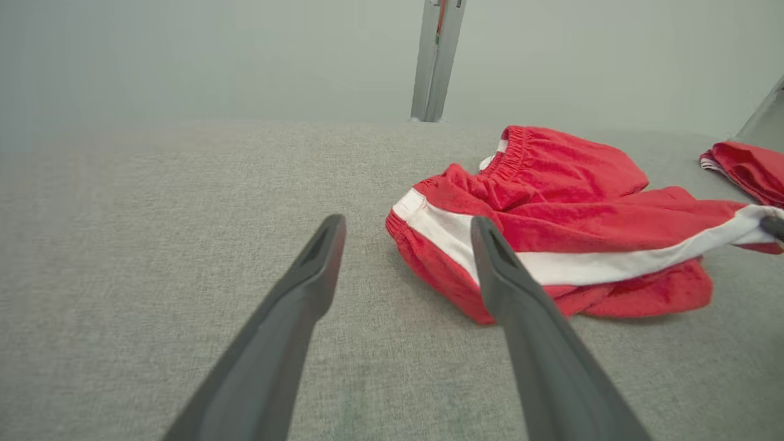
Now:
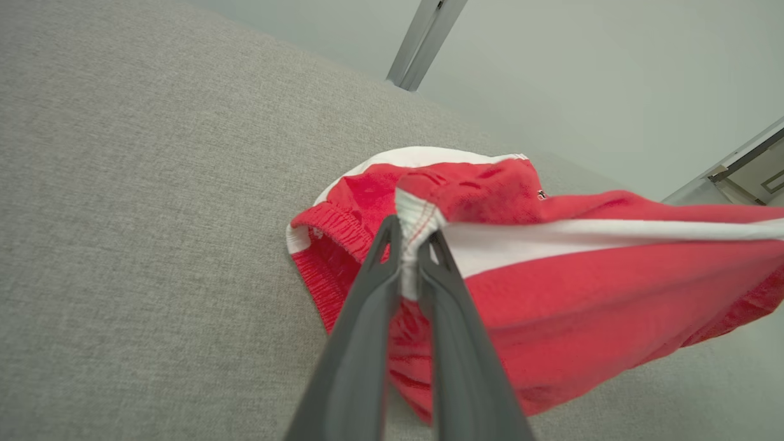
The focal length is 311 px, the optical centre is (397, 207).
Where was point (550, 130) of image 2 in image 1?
[587, 106]
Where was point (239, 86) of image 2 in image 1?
[297, 176]
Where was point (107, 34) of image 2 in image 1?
[183, 170]
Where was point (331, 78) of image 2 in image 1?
[368, 139]
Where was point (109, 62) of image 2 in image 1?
[192, 192]
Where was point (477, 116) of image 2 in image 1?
[507, 119]
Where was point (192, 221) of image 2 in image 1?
hidden
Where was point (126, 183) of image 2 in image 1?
[238, 292]
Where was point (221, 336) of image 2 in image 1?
[358, 411]
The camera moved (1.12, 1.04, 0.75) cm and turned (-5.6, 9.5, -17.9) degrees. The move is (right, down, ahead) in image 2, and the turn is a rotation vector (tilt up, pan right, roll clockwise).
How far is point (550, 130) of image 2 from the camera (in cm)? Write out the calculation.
Match in image 1: (587, 106)
Lens distortion: small
With the camera's turn undone = (587, 106) rotated by (5.6, -9.5, 17.9) degrees = (551, 135)
Disparity in y = 135 − 130 = 5 px, too small to triangulate
Depth by eye ≈ 80.3 cm
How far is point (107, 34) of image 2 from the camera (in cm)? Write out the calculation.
Match in image 1: (183, 170)
Lens distortion: too large to triangulate
Depth by eye ≈ 22.4 cm
